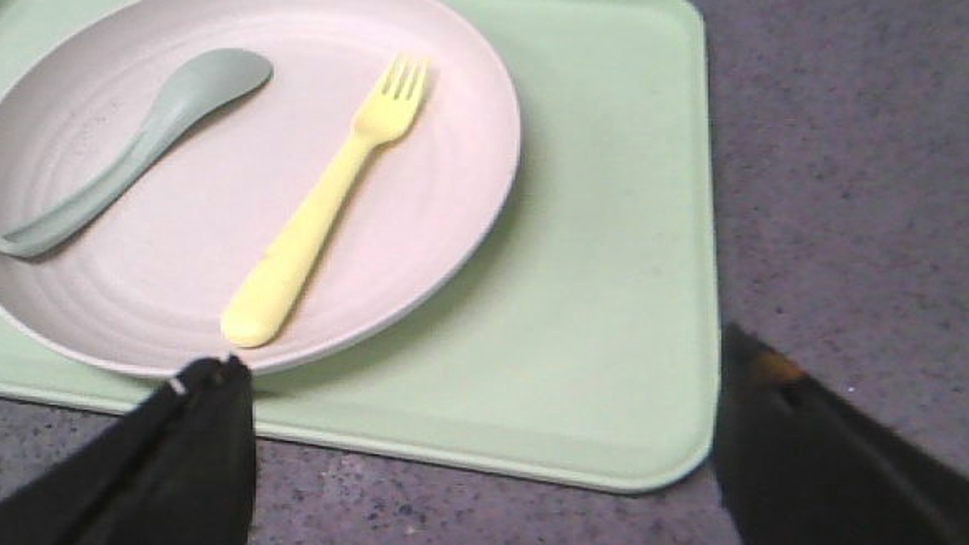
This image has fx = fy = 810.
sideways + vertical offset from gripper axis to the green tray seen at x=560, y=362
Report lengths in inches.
1.2 inches right, then 3.6 inches down
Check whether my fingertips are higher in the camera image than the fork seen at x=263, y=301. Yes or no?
no
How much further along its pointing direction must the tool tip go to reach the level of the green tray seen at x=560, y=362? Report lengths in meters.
0.156 meters
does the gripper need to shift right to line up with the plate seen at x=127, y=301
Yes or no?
no
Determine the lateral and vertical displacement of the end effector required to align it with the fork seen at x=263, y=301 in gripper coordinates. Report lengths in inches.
3.1 inches left, then 3.0 inches down
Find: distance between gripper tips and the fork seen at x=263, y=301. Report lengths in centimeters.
20.4 centimeters
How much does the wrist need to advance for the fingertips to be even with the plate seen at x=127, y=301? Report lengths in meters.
0.182 meters
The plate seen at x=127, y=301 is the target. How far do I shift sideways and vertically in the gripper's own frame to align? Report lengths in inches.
5.3 inches left, then 3.2 inches down
